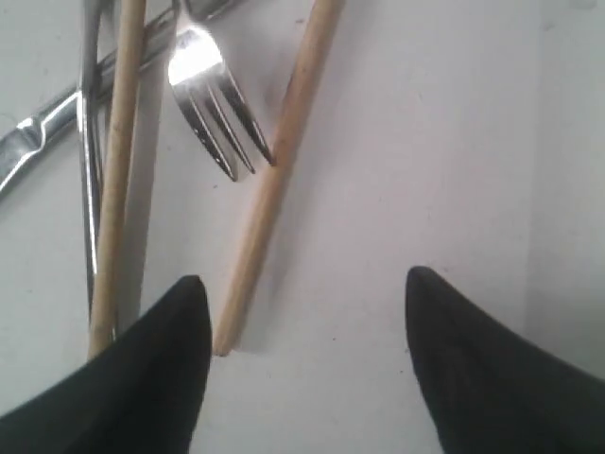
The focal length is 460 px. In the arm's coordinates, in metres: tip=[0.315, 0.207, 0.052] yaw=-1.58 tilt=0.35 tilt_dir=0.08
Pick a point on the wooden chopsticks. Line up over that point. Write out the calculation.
Wooden chopsticks: at (274, 180)
Where the gripper would land: (301, 293)
Error right in the picture ≈ -0.010 m
Error up in the picture ≈ 0.041 m
Picture right, in the arm's axes = (cos(yaw), sin(yaw)) = (cos(-1.58), sin(-1.58)) = (-0.009, -1.000)
Picture up, in the arm's axes = (-sin(yaw), cos(yaw)) = (1.000, -0.009)
Move = error right · picture right + error up · picture up = -0.010 · (-0.009, -1.000) + 0.041 · (1.000, -0.009) = (0.041, 0.010) m
Goal = tip + move = (0.315, 0.207) + (0.041, 0.010) = (0.356, 0.217) m
Distance to move = √(0.041² + 0.010²) = 0.042 m
Lined up before moving (within 0.02 m)? 0.042 ≥ 0.02, so no
